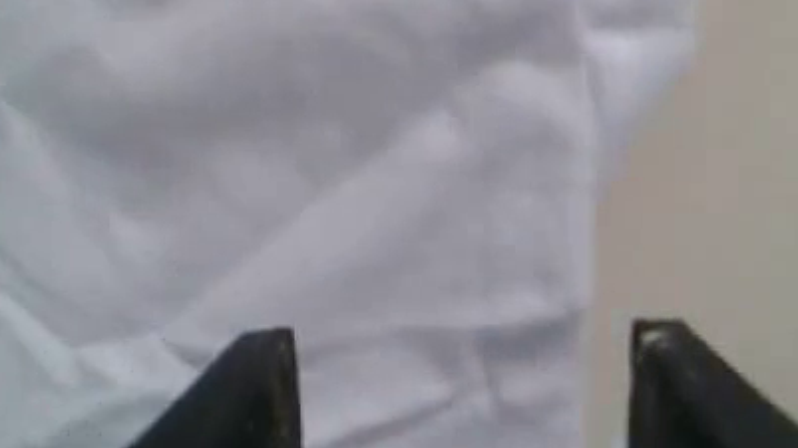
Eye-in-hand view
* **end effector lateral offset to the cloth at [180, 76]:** 6.7 centimetres to the left
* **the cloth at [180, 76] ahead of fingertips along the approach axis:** 12.7 centimetres
